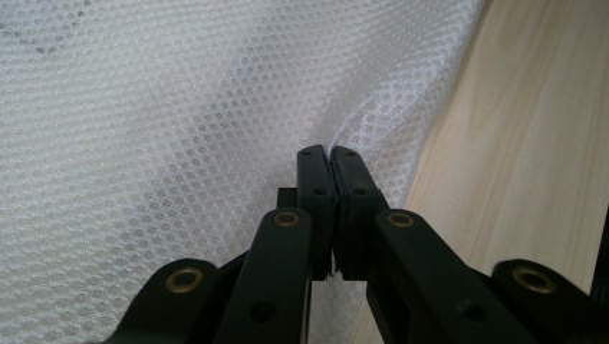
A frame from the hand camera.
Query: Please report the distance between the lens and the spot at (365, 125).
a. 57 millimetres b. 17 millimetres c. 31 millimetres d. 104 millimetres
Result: d
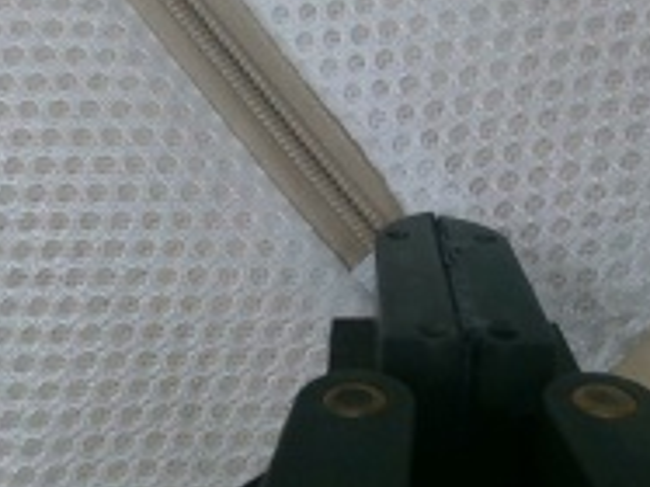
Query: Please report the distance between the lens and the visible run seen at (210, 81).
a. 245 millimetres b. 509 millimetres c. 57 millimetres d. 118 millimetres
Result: d
